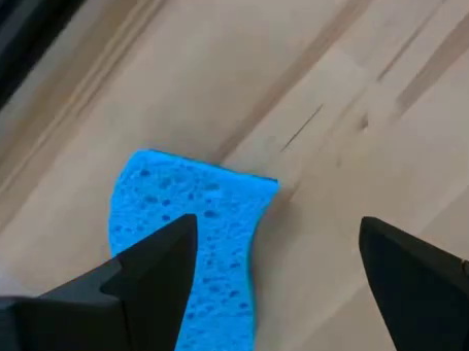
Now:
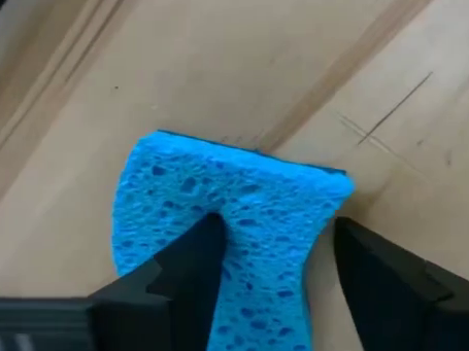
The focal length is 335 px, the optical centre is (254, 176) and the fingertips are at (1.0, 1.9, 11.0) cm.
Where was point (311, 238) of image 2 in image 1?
[253, 223]
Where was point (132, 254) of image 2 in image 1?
[120, 236]
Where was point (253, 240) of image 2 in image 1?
[215, 227]
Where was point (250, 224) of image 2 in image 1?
[213, 215]
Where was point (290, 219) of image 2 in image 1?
[239, 209]
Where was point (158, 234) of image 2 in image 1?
[138, 221]
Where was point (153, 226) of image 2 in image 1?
[136, 215]
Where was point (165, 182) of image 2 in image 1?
[148, 181]
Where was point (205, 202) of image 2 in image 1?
[176, 196]
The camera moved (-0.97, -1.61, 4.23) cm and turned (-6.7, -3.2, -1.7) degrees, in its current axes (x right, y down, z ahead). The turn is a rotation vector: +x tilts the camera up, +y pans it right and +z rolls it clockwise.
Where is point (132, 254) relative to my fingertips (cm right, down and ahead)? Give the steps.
In image 1: (120, 236)
Lens distortion: small
Without the rotation = (120, 236) rotated by (6.7, 3.2, 1.7) degrees = (142, 192)
Disparity in y = 192 - 254 = -62 px
Pixels from centre = 192 - 176 = 16 px
Depth = (focal length * move down - pixels from centre * move ahead) / disparity = (335 * (-1.61) - 16 * 4.23) / (-62) = (-539.35 - 67.68) / (-62) = -607.03 / (-62) = 9.8 cm
Right of the camera = (x - centre x) * depth / focal length = (132 - 254) * 9.8 / 335 = -3.6 cm
Down from the camera = (y - centre y) * depth / focal length = (254 - 176) * 9.8 / 335 = 2.3 cm
From the fingertips = (right, down, depth) - fingertips = (-3.6, 2.3, 9.8) - (1.0, 1.9, 11.0) = (-4.6, 0.4, -1.2) cm
Between the fingers? maybe
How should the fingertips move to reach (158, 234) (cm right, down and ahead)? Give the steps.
In image 1: (138, 221)
Lens distortion: small
Without the rotation = (138, 221) rotated by (6.7, 3.2, 1.7) degrees = (159, 178)
Disparity in y = 178 - 234 = -56 px
Pixels from centre = 178 - 176 = 2 px
Depth = (focal length * move down - pixels from centre * move ahead) / disparity = (335 * (-1.61) - 2 * 4.23) / (-56) = (-539.35 - 8.46) / (-56) = -547.81 / (-56) = 9.8 cm
Right of the camera = (x - centre x) * depth / focal length = (158 - 254) * 9.8 / 335 = -2.8 cm
Down from the camera = (y - centre y) * depth / focal length = (234 - 176) * 9.8 / 335 = 1.7 cm
From the fingertips = (right, down, depth) - fingertips = (-2.8, 1.7, 9.8) - (1.0, 1.9, 11.0) = (-3.8, -0.2, -1.2) cm
Between the fingers? maybe
